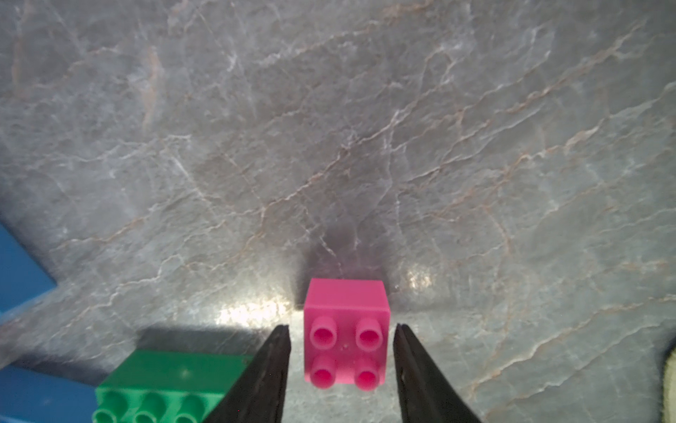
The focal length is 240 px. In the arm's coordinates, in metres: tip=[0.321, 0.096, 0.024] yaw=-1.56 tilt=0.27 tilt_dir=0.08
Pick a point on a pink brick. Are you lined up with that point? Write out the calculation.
Pink brick: at (346, 309)
Going straight down, the gripper lands at: (341, 340)
Error right in the image ≈ 0.002 m
Error up in the image ≈ 0.018 m
Image right, in the arm's axes = (cos(yaw), sin(yaw)) = (cos(-1.56), sin(-1.56)) = (0.011, -1.000)
Image up, in the arm's axes = (-sin(yaw), cos(yaw)) = (1.000, 0.011)
Move = error right × image right + error up × image up = 0.002 × (0.011, -1.000) + 0.018 × (1.000, 0.011) = (0.018, -0.002) m
New position = tip + move = (0.321, 0.096) + (0.018, -0.002) = (0.339, 0.094) m
Distance to move = √(0.018² + (-0.002)²) = 0.018 m
Lined up (within 0.02 m)? 0.018 < 0.02, so yes
